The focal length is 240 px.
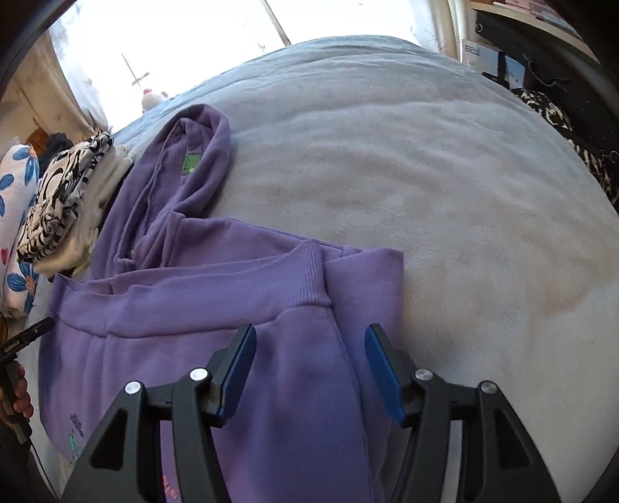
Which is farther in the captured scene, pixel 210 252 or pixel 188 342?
pixel 210 252

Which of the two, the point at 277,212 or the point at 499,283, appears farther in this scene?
the point at 277,212

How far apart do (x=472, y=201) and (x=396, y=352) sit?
0.553 feet

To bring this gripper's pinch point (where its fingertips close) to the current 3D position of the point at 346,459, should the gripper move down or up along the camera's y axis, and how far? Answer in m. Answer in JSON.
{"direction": "down", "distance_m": 0.058}

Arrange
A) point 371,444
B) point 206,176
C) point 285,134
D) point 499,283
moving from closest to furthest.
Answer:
point 371,444 → point 499,283 → point 206,176 → point 285,134

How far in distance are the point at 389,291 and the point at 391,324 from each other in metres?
0.02

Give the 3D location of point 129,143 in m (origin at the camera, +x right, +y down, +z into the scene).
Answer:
(-0.592, -0.401, 0.525)

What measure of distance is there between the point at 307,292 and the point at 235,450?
0.10 meters

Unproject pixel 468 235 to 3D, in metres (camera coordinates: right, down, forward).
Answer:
(0.127, -0.024, 0.158)

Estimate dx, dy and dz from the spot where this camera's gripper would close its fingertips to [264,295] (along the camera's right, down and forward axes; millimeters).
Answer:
(-30, -18, 17)

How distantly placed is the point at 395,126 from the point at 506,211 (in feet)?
0.55

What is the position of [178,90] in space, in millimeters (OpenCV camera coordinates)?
(-651, -866, 787)

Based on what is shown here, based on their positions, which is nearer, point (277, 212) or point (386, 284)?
point (386, 284)

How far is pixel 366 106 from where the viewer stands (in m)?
0.28

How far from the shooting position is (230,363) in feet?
0.27

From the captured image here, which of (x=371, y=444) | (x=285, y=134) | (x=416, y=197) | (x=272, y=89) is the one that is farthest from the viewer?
(x=272, y=89)

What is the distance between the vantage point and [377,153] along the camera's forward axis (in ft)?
0.73

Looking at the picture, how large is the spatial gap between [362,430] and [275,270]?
11.1cm

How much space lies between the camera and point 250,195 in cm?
23.3

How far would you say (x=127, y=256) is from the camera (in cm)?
23.3

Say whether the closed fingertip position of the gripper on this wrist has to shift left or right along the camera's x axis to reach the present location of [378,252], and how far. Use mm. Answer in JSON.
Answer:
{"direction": "right", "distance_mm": 44}

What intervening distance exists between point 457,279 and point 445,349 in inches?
2.00

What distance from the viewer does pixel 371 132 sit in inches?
9.64

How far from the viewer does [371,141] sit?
9.29 inches

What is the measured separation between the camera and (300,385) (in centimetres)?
10.9

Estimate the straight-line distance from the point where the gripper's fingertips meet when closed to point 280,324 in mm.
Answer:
19

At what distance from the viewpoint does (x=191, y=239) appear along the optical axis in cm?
20.0
